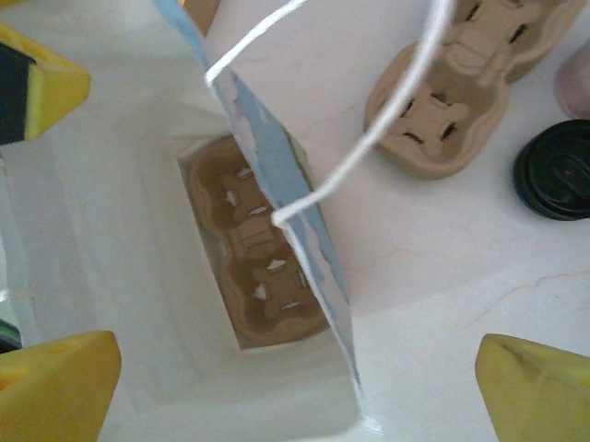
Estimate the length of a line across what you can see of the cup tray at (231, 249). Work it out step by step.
Real size ≈ 21.6 cm
Opposite edges: (201, 149), (287, 341)
Size in pixels = sqrt((287 - 201)^2 + (341 - 149)^2) = 210 px
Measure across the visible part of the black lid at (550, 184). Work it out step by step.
Real size ≈ 8.4 cm
Opposite edges: (550, 127), (550, 218)
Size in pixels = 218 - 127 = 91 px
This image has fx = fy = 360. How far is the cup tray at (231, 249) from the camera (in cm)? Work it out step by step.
Depth = focal length * real size / size in pixels = 360 * 21.6 / 210 = 37.0 cm
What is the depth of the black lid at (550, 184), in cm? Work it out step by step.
Depth = focal length * real size / size in pixels = 360 * 8.4 / 91 = 33.2 cm
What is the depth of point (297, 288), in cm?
39.7
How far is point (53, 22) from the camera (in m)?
0.199
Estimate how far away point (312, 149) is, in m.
0.411
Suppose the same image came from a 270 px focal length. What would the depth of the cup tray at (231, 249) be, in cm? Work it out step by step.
Depth = focal length * real size / size in pixels = 270 * 21.6 / 210 = 27.8 cm
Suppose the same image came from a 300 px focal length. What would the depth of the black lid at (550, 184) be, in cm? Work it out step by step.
Depth = focal length * real size / size in pixels = 300 * 8.4 / 91 = 27.7 cm
